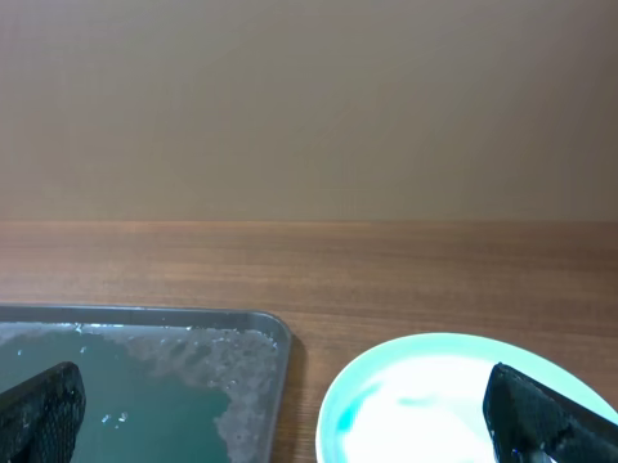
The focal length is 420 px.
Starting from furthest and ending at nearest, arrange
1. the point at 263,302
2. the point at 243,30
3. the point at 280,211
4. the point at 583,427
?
the point at 280,211, the point at 243,30, the point at 263,302, the point at 583,427

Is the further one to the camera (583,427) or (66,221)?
(66,221)

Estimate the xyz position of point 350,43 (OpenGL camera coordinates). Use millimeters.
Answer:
(52, 238, -527)

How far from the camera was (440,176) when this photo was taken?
0.589 metres

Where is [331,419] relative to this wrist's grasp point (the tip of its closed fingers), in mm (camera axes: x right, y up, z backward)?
(21, -94, -191)

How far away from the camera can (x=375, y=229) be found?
595mm

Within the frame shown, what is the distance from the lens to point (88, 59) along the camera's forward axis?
0.571 meters

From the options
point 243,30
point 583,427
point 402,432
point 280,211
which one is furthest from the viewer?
point 280,211

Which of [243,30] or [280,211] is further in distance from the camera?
[280,211]

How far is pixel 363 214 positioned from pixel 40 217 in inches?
21.76

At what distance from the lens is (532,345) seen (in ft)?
1.222

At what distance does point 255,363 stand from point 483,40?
45.5 cm

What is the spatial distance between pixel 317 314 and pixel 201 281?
15.4 centimetres

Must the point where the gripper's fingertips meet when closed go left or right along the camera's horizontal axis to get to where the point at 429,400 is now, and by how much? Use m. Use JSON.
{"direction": "right", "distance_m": 0.094}

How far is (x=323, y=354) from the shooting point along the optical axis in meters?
0.372

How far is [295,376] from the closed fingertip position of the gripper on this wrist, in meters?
0.269

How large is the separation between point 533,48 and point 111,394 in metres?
0.584

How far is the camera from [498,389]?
0.303ft

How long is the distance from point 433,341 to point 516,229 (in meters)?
0.305

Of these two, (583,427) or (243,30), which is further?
(243,30)

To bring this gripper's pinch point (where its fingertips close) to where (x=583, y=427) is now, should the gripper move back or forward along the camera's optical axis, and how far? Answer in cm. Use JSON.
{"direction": "back", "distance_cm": 2.6}

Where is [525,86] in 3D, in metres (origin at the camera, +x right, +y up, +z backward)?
(0.267, 0.179, -0.529)

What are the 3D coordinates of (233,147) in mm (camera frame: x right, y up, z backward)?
(-110, 123, -603)

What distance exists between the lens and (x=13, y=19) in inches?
21.94

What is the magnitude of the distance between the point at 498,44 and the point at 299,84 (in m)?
0.247

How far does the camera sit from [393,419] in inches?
11.80

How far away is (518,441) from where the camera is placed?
0.280 feet
